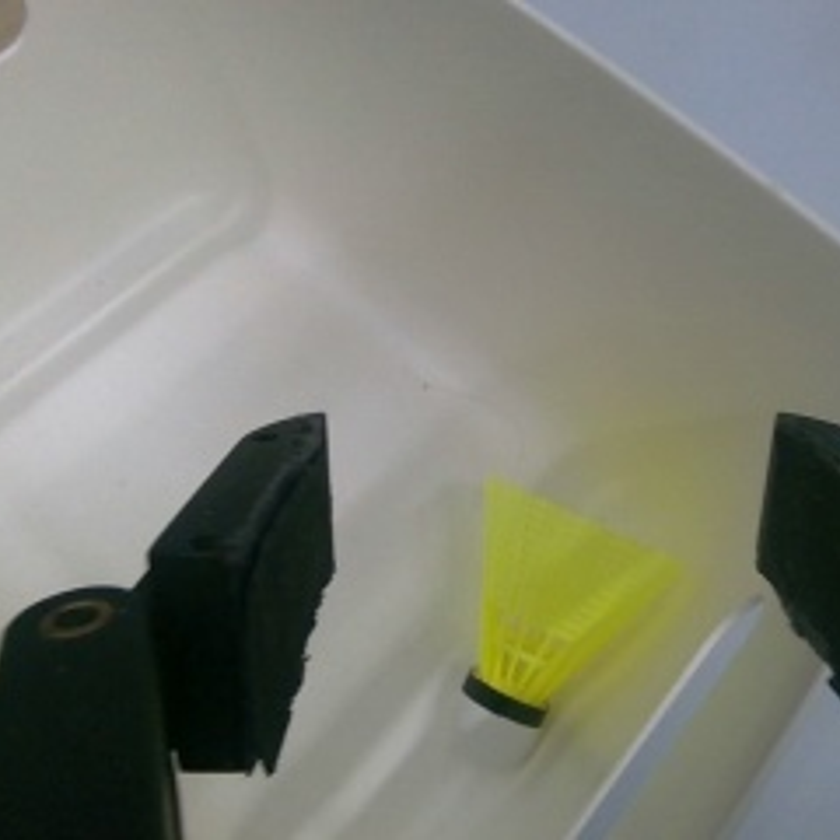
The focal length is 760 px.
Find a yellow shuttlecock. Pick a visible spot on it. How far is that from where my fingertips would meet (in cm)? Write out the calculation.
Where the fingertips would meet: pixel (548, 470), depth ≈ 11.4 cm
Yellow shuttlecock: pixel (572, 579), depth ≈ 21.5 cm
Forward = object depth - fingertip depth = 21.5 - 11.4 = 10.1 cm
Right of the fingertips ≈ 1.5 cm
Down from the fingertips ≈ 3.7 cm
Distance = sqrt(forward^2 + right^2 + down^2) = sqrt(10.1^2 + 1.5^2 + 3.7^2) = 10.9 cm
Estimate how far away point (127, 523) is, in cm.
25.5
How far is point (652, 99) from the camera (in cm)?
15.0
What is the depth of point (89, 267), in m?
0.281
